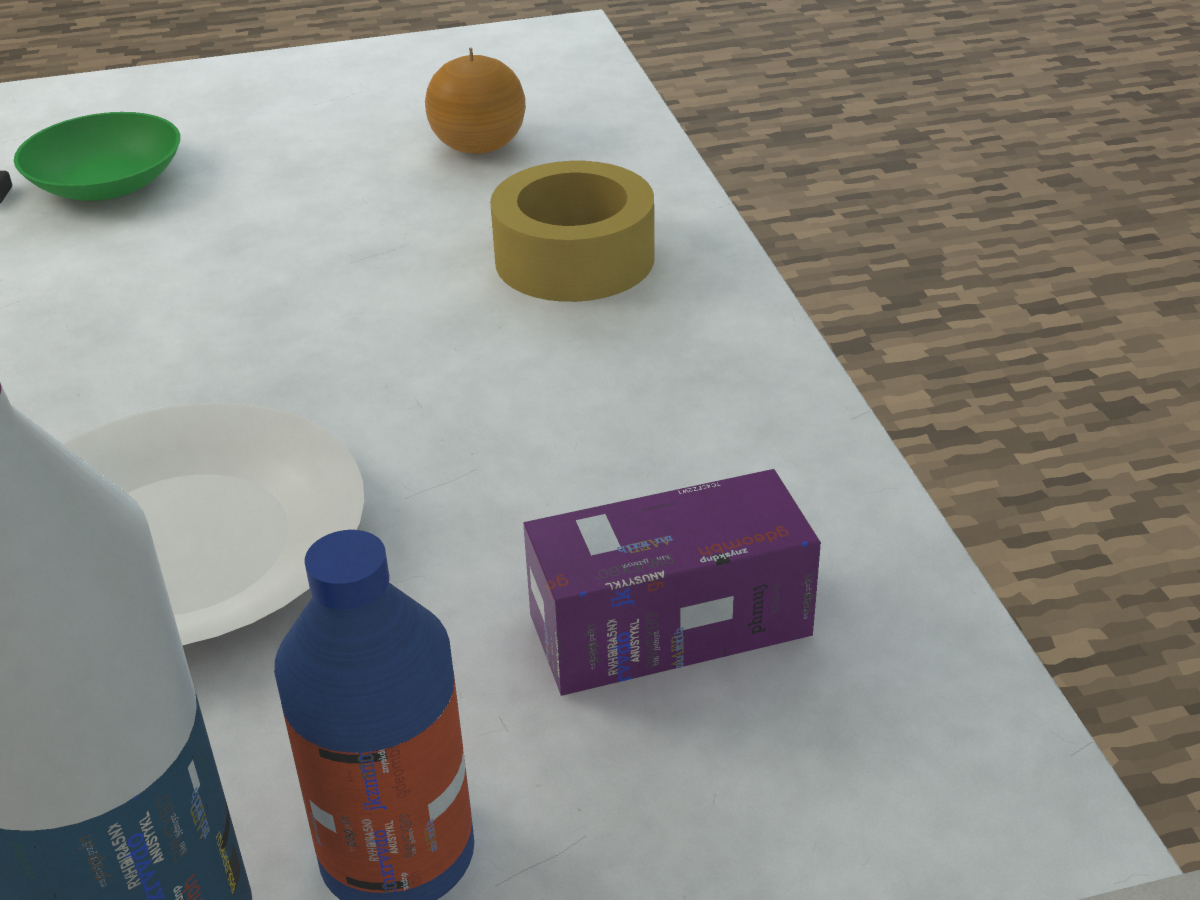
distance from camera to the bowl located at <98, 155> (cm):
119.1
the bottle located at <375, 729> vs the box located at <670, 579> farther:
box
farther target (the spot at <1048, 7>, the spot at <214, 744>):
spot at <1048, 7>
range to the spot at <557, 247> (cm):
98.7
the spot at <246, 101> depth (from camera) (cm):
127.8
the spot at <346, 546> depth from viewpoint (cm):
55.9
